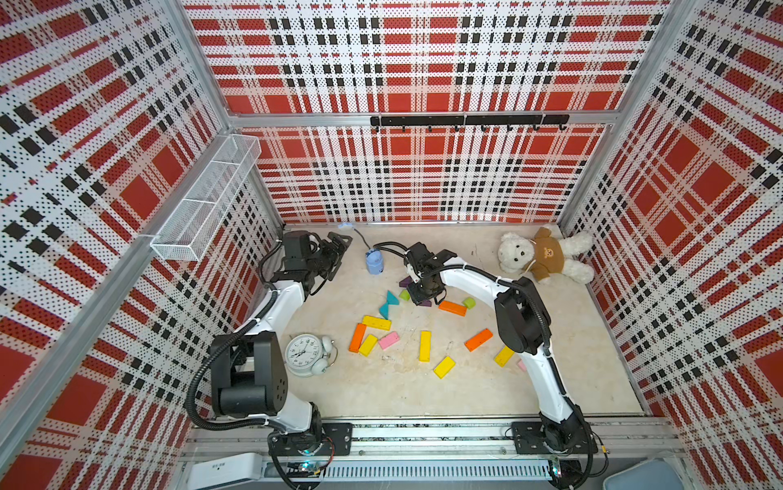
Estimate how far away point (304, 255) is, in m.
0.710
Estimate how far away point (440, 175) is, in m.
1.118
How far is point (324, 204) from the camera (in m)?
1.212
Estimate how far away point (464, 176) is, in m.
1.120
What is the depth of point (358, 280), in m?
1.085
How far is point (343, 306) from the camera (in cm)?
99.7
